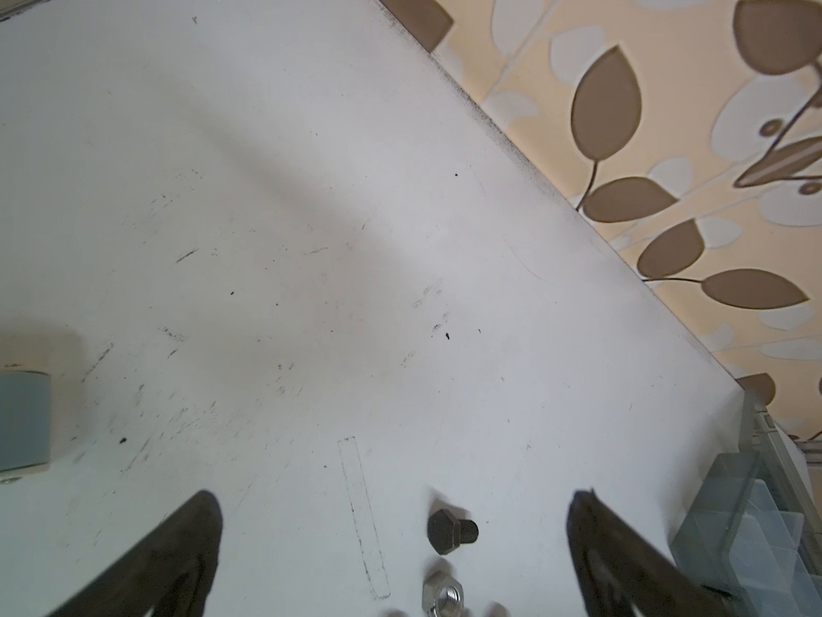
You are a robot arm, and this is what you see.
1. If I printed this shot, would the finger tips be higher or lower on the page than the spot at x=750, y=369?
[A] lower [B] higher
[A] lower
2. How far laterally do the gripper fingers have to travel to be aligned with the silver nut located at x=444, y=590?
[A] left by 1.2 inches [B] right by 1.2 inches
[B] right by 1.2 inches
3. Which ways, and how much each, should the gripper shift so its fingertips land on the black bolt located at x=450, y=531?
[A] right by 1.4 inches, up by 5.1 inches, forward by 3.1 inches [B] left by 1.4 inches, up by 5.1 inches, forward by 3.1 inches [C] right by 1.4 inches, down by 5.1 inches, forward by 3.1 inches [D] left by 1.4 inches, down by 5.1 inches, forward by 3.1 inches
[C] right by 1.4 inches, down by 5.1 inches, forward by 3.1 inches
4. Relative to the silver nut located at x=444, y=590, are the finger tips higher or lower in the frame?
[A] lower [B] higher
[B] higher
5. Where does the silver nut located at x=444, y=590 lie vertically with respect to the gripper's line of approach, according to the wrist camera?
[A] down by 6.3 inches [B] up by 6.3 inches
[A] down by 6.3 inches
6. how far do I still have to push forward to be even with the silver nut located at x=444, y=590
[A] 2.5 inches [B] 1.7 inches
[A] 2.5 inches
